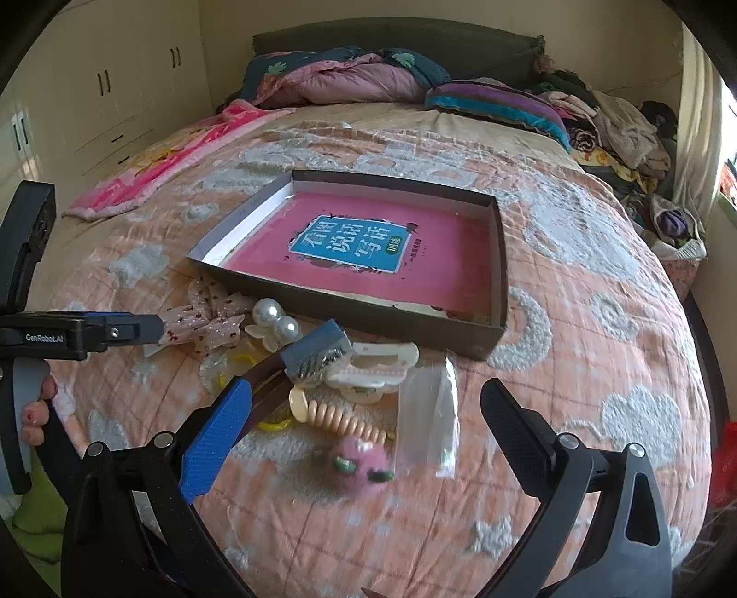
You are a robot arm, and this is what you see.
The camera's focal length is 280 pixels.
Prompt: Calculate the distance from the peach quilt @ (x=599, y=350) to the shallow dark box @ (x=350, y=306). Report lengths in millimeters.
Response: 242 mm

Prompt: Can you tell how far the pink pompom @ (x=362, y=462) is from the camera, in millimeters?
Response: 141 mm

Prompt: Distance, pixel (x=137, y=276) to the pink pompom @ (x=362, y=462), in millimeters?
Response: 359 mm

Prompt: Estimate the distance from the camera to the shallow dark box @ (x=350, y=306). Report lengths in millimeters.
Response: 206 mm

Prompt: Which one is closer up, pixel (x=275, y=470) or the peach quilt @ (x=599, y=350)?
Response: pixel (x=275, y=470)

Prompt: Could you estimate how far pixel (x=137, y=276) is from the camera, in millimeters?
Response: 286 mm

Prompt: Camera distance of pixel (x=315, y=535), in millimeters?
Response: 131 mm

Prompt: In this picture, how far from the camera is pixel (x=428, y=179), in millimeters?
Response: 437 mm

